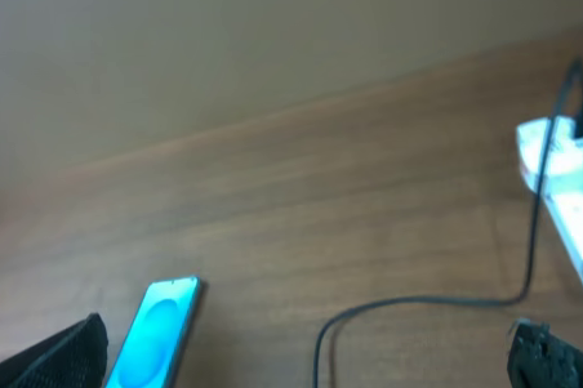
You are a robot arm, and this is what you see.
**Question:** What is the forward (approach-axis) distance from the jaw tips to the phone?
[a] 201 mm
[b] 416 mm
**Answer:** a

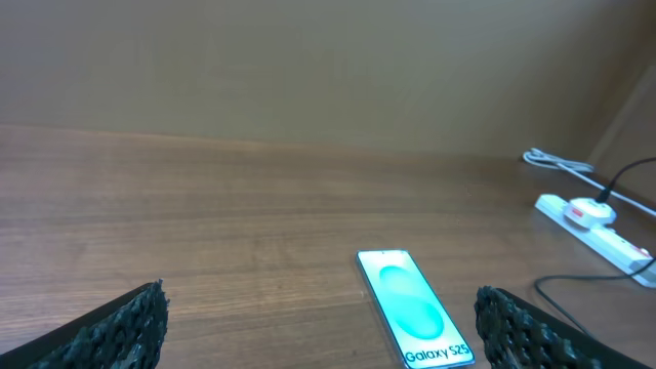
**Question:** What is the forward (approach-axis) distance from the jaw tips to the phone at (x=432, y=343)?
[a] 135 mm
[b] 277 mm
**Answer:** a

